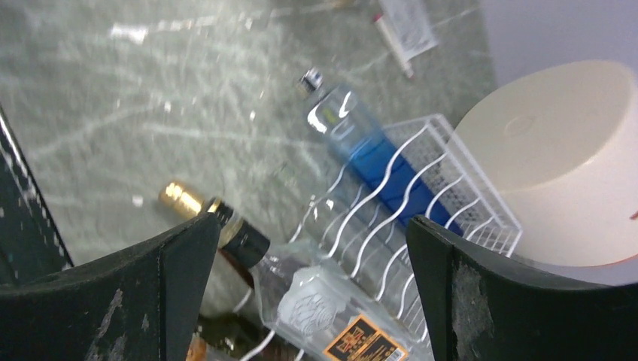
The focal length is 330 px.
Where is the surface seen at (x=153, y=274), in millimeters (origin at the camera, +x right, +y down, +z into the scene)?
(-49, 28, 93)

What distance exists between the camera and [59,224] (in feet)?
1.028

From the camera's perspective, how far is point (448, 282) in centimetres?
10.0

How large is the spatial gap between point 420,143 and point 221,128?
0.779 ft

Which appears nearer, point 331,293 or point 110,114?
point 331,293

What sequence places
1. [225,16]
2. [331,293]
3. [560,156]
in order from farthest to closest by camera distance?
[225,16] > [560,156] > [331,293]

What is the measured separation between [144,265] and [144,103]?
0.314 meters

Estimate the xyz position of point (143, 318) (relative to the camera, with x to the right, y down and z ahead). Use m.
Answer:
(-0.049, 0.038, 0.088)

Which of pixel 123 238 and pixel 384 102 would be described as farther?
pixel 384 102

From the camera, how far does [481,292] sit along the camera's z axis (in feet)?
0.261

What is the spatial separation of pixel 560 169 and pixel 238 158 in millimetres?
360

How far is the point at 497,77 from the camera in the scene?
24.31 inches

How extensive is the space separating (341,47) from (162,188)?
11.86 inches

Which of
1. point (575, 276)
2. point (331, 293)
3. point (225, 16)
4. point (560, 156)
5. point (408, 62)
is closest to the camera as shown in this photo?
point (331, 293)

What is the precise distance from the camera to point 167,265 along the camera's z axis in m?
0.101

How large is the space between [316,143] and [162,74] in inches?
7.83

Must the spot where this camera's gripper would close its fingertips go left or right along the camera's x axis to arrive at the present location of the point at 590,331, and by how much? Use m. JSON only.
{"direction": "right", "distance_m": 0.048}

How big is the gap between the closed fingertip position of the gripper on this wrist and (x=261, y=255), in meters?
0.117

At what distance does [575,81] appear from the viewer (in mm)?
410

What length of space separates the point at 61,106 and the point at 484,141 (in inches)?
20.05

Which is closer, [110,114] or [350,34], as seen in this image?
[110,114]

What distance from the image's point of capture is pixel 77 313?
0.065m

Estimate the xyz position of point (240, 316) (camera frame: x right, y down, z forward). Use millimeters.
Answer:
(-93, 152, 359)

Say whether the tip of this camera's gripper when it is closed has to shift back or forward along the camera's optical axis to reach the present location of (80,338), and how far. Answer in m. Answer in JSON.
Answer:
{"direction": "back", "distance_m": 0.084}

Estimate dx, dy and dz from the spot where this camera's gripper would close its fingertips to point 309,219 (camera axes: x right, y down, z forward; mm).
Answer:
(-15, 36, 289)

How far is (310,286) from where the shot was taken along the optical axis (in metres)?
0.250

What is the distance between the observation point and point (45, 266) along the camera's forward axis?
1.011 feet
